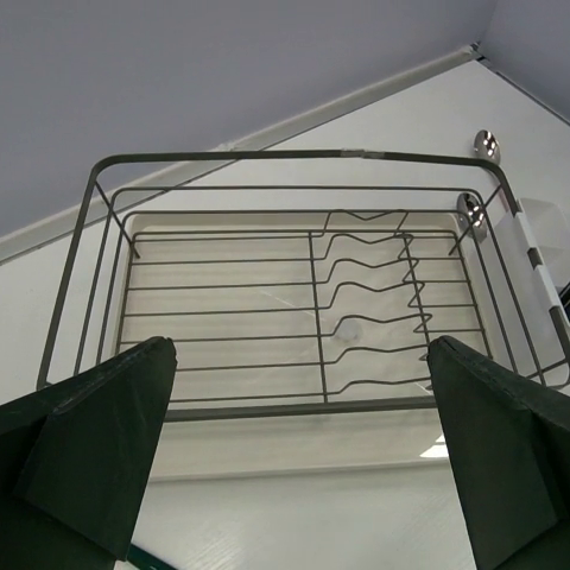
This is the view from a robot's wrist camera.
Prompt: which way does the rack at x=292, y=156 need to move to get to the holder at x=553, y=255? left or right?
Response: right

Prompt: can you tell me if the rack at x=292, y=156 is down or up from the holder at x=553, y=255 in the picture?
Response: up

